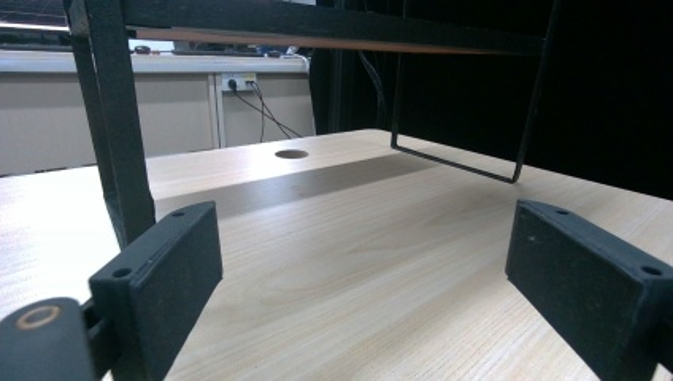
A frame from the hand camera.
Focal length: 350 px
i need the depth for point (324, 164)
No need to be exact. Depth: 481 mm.
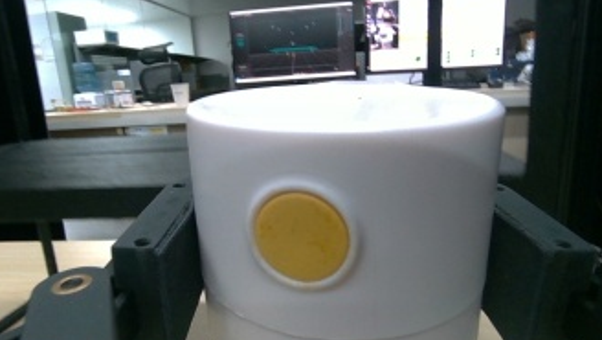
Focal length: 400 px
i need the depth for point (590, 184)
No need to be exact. Depth: 1091 mm.
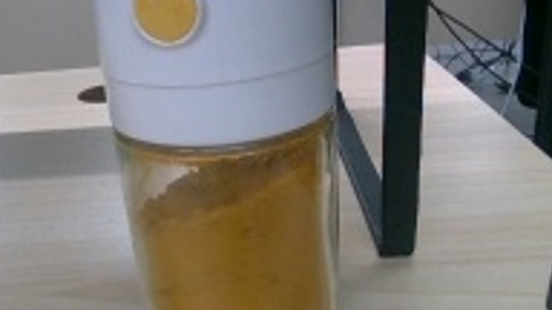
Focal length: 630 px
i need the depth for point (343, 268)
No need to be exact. Depth: 232 mm.
